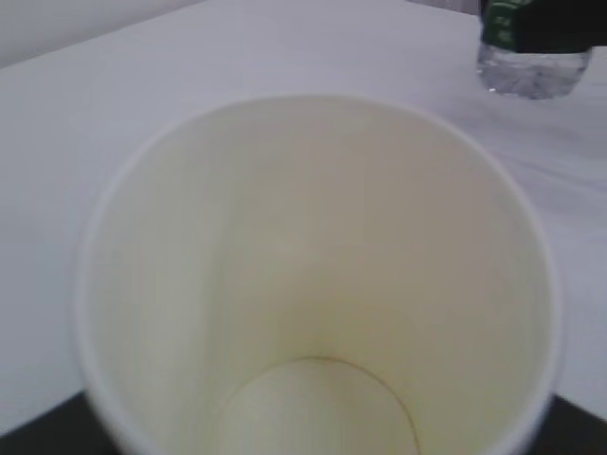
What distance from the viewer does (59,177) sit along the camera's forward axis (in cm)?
28.7

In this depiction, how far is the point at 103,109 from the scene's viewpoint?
14.02 inches

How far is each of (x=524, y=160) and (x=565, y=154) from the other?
35 mm

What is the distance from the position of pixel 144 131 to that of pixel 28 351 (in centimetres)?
18.3

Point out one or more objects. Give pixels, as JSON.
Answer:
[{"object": "Nongfu Spring water bottle", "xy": [531, 46]}, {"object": "paper cup", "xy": [318, 284]}]

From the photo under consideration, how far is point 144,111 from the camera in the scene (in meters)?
0.358

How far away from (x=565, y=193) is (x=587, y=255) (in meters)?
0.058

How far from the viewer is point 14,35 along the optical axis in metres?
0.429

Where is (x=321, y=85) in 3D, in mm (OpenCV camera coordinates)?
(16, -111, 409)

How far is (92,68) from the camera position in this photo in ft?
1.355

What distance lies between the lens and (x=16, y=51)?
436 millimetres

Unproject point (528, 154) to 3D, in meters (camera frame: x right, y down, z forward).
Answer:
(0.160, -0.041, 0.335)

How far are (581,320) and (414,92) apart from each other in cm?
24.6

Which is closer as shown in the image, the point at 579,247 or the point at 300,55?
the point at 579,247

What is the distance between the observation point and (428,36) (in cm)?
52.2

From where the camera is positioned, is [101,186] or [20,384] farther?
[101,186]

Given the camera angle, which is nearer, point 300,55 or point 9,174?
point 9,174

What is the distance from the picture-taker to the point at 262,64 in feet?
1.440
